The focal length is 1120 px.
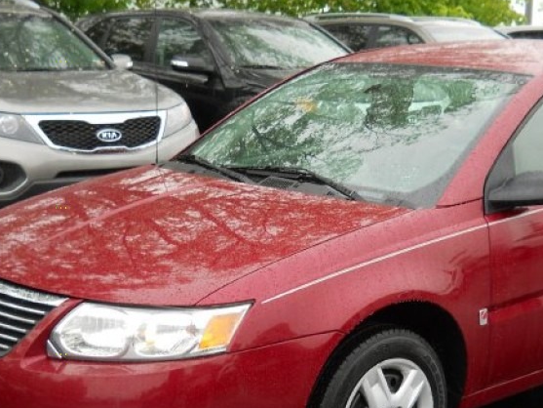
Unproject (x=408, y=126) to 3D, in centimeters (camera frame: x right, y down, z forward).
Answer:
(56, -32, 454)

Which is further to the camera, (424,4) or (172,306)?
(424,4)

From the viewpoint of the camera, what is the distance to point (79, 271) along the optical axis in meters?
3.67

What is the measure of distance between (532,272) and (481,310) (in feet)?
1.04

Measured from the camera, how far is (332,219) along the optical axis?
394 cm

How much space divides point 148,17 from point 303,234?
27.1 ft

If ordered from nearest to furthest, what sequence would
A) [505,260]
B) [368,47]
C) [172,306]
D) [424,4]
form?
[172,306] → [505,260] → [368,47] → [424,4]

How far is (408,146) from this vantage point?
4.41 metres

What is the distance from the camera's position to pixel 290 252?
3.66m

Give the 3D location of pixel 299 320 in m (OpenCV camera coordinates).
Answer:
(0.09, 0.37, 3.53)

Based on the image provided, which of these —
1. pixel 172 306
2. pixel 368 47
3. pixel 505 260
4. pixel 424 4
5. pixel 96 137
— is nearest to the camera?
pixel 172 306

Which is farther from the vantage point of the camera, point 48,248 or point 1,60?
point 1,60

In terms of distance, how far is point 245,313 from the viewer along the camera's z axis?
3.46 m

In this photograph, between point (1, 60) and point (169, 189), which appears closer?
point (169, 189)

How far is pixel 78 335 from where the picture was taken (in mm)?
3478

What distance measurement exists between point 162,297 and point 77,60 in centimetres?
576

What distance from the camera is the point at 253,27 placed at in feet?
36.2

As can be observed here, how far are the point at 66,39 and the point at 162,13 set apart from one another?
7.82 feet

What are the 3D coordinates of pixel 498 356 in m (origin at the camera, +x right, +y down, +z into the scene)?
(0.86, 0.58, 4.19)

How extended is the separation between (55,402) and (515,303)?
5.80 ft

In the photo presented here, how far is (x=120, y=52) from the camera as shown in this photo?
1175 cm

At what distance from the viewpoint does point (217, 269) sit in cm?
358

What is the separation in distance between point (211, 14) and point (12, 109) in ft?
13.3
